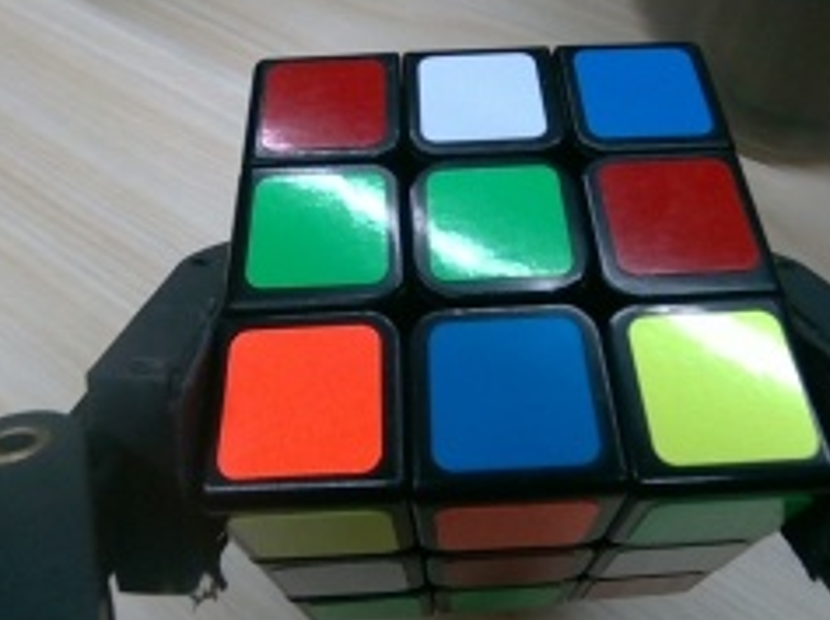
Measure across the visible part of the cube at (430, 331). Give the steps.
True span: about 4.8 cm
Endpoints: (219, 346), (778, 309)
Apparent span = sqrt((778 - 219)^2 + (346 - 309)^2) = 560 px
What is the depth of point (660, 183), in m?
0.072
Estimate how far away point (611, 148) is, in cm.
7.4
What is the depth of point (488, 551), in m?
0.070
